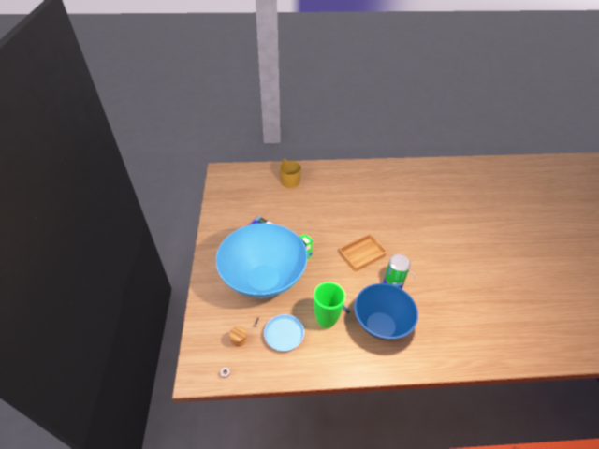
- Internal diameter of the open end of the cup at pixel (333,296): 7 centimetres
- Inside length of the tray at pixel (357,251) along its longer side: 11 centimetres
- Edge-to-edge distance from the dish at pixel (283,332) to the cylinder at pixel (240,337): 4 centimetres
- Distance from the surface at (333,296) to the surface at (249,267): 27 centimetres
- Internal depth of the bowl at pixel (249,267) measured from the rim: 10 centimetres
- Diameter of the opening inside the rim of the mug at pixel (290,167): 7 centimetres
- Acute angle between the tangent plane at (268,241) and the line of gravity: 40°
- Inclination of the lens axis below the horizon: 46°
